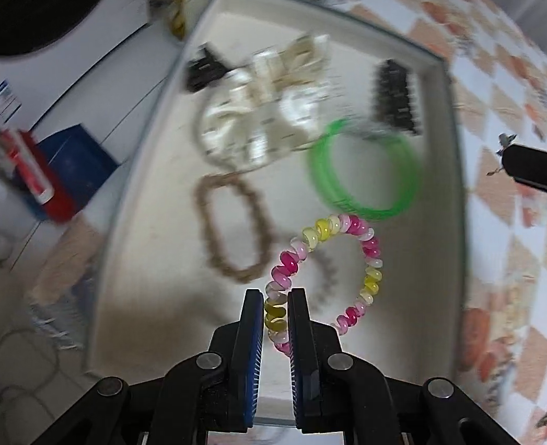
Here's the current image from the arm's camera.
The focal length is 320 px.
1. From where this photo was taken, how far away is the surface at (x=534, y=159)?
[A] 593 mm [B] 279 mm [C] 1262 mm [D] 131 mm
D
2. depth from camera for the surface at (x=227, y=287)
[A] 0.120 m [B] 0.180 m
B
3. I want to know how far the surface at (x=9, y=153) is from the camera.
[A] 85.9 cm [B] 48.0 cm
B
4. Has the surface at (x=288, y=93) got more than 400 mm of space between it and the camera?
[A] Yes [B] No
B
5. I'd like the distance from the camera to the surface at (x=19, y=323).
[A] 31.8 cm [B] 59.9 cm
B
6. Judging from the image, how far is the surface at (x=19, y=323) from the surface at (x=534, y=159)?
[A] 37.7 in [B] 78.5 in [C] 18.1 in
A
